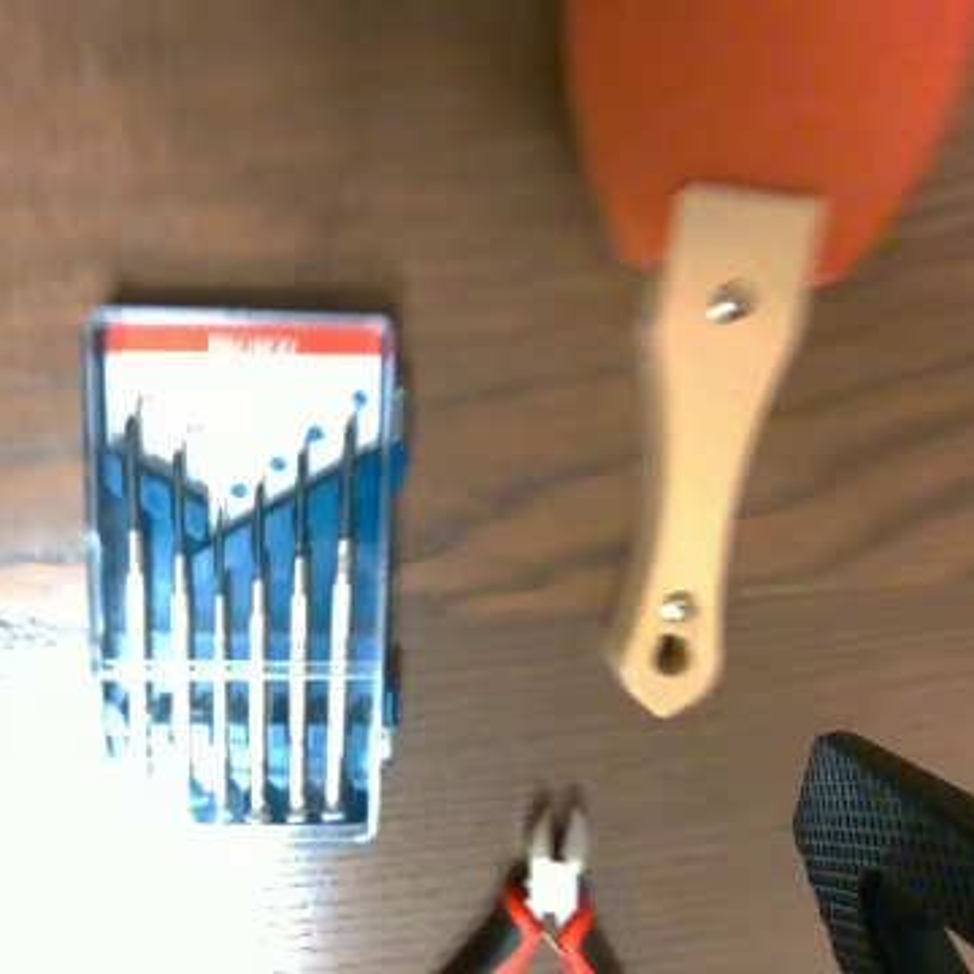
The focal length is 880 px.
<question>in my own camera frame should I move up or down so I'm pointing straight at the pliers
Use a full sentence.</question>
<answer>Going by the hand-eye camera, the hand must shift toward the pliers down.</answer>
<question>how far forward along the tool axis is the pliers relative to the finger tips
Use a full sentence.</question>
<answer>The gripper's remaining advance to be level with the pliers is 4.0in.</answer>
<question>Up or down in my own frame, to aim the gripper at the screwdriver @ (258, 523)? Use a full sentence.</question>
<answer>For pointing at the screwdriver @ (258, 523), the required vertical shift in the tool frame is down.</answer>
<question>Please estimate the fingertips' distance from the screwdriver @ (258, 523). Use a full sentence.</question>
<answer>The screwdriver @ (258, 523) lies roughly 5.0in from the fingertips.</answer>
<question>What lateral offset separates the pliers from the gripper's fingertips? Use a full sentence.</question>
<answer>To be in line with the pliers, the fingertips should slide 1.9in right.</answer>
